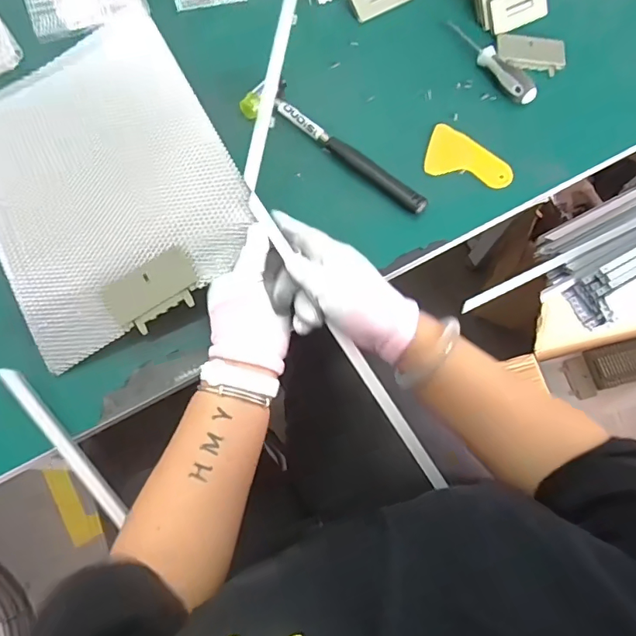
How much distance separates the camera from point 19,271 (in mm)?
480

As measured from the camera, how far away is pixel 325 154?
0.560 metres

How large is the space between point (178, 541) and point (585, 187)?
1.120 metres

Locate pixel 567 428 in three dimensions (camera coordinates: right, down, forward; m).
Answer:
(0.213, 0.094, 0.418)

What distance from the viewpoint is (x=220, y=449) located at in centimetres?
39.1

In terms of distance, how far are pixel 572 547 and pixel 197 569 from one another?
0.827ft

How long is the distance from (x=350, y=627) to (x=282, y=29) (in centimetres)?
49.7

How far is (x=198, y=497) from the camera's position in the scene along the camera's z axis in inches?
14.66

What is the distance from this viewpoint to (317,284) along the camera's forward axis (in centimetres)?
43.6

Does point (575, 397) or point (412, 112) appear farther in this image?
point (575, 397)

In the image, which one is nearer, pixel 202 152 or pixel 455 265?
pixel 202 152

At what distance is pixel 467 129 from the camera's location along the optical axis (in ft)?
1.949

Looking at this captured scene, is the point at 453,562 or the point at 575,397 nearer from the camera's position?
the point at 453,562

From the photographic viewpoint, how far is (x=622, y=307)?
112.9cm

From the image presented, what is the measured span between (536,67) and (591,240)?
0.843ft

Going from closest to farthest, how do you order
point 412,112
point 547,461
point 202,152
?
point 547,461, point 202,152, point 412,112

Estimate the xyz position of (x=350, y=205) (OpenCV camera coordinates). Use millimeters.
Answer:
(37, -130, 563)

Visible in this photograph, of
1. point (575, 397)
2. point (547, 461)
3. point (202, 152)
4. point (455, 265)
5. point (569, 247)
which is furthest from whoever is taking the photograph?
point (455, 265)

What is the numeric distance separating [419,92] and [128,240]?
38.9 centimetres

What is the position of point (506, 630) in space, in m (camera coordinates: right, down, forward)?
(0.093, 0.155, 0.243)

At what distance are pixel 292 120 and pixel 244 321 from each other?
0.859 ft

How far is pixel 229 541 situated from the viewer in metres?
0.389

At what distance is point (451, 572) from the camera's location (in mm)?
283
